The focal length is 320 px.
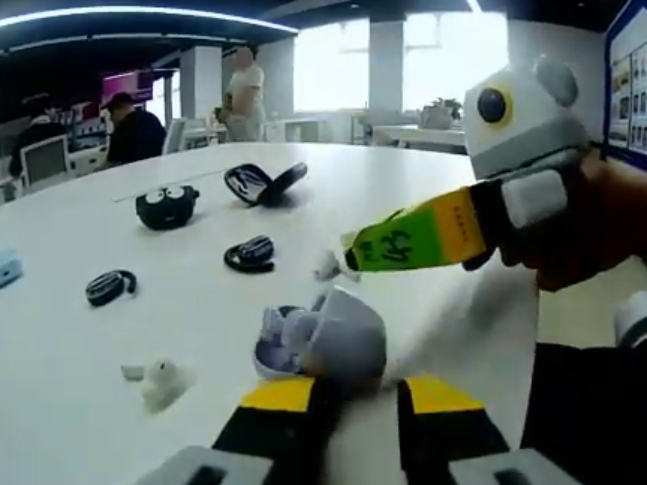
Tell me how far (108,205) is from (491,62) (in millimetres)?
4733

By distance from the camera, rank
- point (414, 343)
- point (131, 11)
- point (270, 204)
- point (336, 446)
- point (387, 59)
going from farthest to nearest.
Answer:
point (387, 59) → point (131, 11) → point (270, 204) → point (414, 343) → point (336, 446)

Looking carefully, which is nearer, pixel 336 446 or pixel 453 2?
pixel 336 446

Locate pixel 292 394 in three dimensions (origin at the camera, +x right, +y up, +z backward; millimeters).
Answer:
(-11, -48, -91)

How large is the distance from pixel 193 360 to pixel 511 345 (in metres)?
0.159

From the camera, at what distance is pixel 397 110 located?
4.331 m

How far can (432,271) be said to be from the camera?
21.2cm

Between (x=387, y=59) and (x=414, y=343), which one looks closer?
(x=414, y=343)

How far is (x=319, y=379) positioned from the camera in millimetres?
100

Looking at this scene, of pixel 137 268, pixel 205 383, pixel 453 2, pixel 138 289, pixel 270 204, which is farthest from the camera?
pixel 453 2

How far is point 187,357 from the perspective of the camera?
0.142 metres

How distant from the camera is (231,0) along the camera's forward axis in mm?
3392

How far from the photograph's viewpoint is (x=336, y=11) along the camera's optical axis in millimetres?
4151

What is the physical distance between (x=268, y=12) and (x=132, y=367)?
550.3 centimetres

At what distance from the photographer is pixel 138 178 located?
0.611 m

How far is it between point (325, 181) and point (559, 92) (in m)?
0.366

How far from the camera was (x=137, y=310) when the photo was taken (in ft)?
0.578

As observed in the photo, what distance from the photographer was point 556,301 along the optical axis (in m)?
1.251

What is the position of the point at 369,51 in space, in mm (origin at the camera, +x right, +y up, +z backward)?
(649, 2988, -4275)

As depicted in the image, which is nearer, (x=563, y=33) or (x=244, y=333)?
(x=244, y=333)

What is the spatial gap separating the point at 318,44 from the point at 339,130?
1.778 meters

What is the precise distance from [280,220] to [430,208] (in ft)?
0.785

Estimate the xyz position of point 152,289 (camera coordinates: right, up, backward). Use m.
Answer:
(-0.122, -0.034, -0.200)
